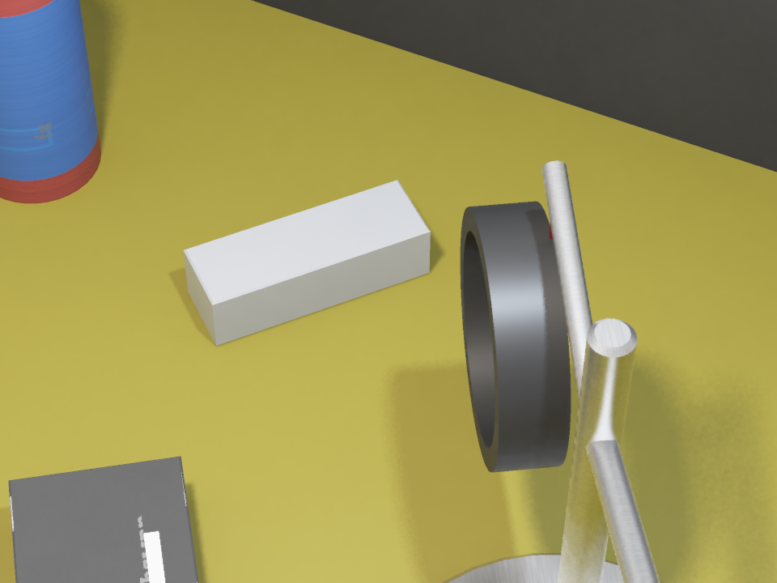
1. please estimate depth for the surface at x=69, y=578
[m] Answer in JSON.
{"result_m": 0.782}
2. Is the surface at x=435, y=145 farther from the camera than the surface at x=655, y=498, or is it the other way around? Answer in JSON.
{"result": "surface at x=435, y=145"}
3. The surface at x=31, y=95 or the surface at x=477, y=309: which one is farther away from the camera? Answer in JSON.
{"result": "surface at x=31, y=95"}
